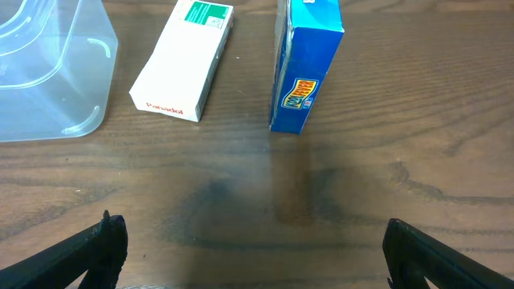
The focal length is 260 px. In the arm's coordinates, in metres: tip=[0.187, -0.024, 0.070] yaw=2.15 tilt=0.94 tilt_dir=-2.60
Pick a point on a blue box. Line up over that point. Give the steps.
Blue box: at (305, 68)
Going straight down, the gripper lands at: (247, 260)
Gap right in the image ≈ 0.028 m
Gap up in the image ≈ 0.090 m
Image right, in the arm's axes = (cos(yaw), sin(yaw)) = (cos(2.15), sin(2.15)) = (-0.547, 0.837)
Image up, in the arm's axes = (-sin(yaw), cos(yaw)) = (-0.837, -0.547)
Move = gap right * image right + gap up * image up = 0.028 * (-0.547, 0.837) + 0.090 * (-0.837, -0.547) = (-0.091, -0.026) m
Target = tip + move = (0.187, -0.024) + (-0.091, -0.026) = (0.096, -0.050) m
Length of the move = sqrt((-0.091)^2 + (-0.026)^2) = 0.095 m
Lined up before moving (within 0.02 m)? 0.095 >= 0.02, so no
